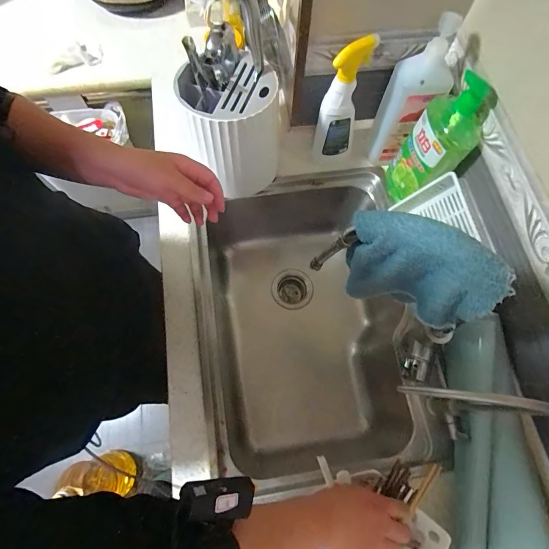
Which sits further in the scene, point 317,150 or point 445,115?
point 317,150

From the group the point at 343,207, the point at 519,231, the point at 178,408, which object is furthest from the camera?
the point at 343,207

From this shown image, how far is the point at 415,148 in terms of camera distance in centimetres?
62.4

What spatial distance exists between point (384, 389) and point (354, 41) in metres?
0.674

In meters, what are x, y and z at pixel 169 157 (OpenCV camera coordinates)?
(-0.124, -0.138, 0.399)

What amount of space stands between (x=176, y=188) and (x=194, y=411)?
0.382m

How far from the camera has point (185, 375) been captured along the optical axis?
1.954 feet

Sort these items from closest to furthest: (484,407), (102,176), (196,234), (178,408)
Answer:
(102,176)
(484,407)
(178,408)
(196,234)

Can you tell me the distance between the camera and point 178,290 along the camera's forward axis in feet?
2.143

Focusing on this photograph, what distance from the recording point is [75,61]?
763 millimetres

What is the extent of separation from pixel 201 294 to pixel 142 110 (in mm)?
524

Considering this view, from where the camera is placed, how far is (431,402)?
1.893ft

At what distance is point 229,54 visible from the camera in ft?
1.940

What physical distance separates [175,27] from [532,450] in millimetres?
1147

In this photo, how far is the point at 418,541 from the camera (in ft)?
1.606

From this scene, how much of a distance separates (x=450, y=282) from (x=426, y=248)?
0.052 meters

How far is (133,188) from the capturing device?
40.0 centimetres

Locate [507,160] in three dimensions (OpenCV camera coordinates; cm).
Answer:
(36.0, -17.6, 52.5)

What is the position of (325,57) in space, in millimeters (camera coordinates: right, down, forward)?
(87, -373, 582)

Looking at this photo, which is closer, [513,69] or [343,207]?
[513,69]

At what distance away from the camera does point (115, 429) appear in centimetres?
118.3

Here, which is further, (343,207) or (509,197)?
(343,207)

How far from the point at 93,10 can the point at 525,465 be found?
135.7cm
